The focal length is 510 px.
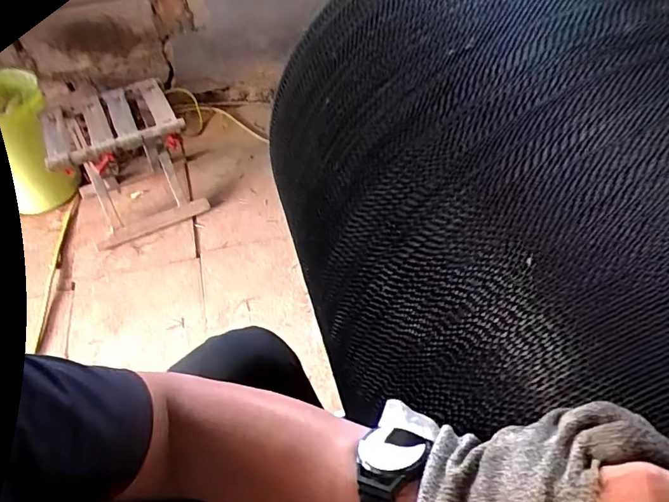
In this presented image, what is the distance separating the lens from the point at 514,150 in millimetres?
401

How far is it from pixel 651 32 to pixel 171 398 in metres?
0.489

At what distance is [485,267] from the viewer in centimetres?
37.9

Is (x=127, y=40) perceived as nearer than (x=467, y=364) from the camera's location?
No

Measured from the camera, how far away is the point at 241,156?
1461 mm

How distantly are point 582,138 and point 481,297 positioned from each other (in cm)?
14.1

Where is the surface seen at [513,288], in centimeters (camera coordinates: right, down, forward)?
(12.6, 2.6, 35.8)

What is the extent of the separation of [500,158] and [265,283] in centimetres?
84.0

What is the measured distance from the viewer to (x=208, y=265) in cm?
122.7

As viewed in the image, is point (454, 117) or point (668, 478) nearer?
point (668, 478)

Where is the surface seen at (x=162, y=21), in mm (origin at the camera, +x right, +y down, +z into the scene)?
(-504, -673, 1491)

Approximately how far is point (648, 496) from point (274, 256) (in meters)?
1.057

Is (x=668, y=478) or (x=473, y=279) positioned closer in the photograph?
(x=668, y=478)

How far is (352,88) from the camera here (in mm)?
560

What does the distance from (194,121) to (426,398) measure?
1.397 meters

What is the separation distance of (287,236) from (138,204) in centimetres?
42.0

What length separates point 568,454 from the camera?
0.239 m

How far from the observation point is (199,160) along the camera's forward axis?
1447 mm

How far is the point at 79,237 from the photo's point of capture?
126.8 cm

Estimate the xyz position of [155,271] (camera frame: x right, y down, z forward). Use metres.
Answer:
(-0.425, 0.049, 1.203)

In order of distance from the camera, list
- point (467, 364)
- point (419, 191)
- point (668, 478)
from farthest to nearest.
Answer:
point (419, 191)
point (467, 364)
point (668, 478)

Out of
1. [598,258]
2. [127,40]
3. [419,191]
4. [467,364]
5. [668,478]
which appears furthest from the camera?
[127,40]

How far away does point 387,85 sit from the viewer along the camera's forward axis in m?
0.518
